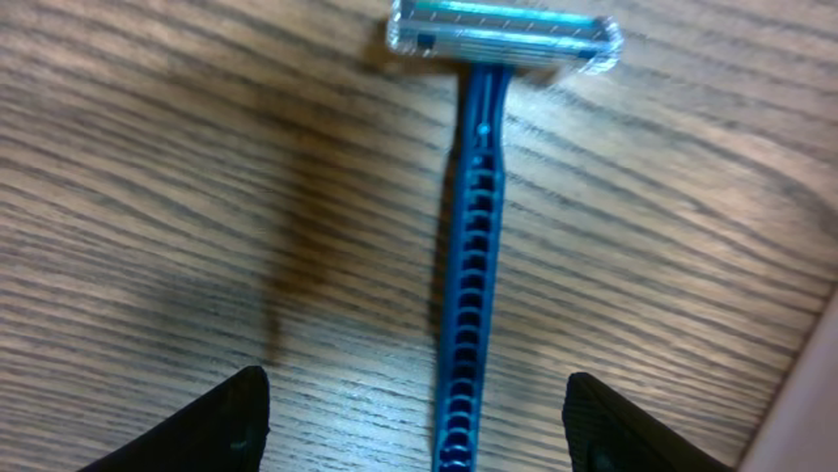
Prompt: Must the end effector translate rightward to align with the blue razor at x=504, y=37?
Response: Yes.

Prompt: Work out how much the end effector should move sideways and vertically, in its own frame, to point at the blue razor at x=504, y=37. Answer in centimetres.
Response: right 2, up 7

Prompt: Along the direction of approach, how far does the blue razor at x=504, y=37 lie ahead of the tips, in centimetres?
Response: 2

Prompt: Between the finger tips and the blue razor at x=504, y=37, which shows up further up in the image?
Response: The blue razor at x=504, y=37.

